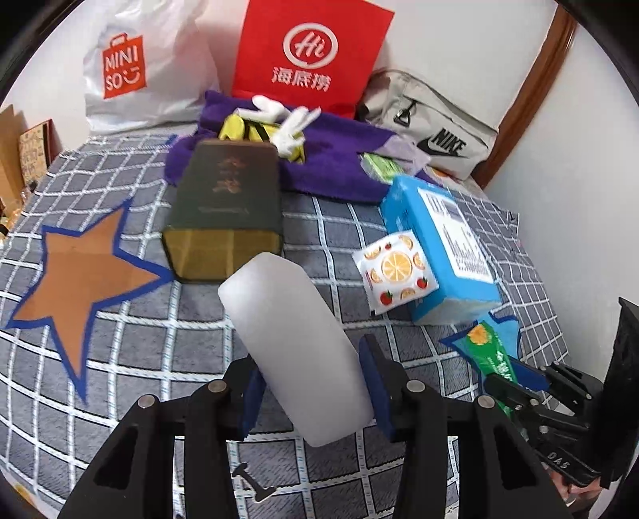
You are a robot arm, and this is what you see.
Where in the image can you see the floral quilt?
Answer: I can't tell, because I don't see any floral quilt.
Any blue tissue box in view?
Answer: yes
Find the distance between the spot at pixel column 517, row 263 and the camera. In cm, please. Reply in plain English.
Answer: The distance between the lens and the spot at pixel column 517, row 263 is 35.0 cm.
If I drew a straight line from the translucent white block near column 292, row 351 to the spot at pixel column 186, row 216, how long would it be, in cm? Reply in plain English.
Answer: Going straight from the translucent white block near column 292, row 351 to the spot at pixel column 186, row 216 covers 10.3 cm.
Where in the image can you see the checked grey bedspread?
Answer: column 160, row 327
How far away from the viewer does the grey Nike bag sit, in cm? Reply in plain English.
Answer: The grey Nike bag lies at roughly 37.6 cm from the camera.
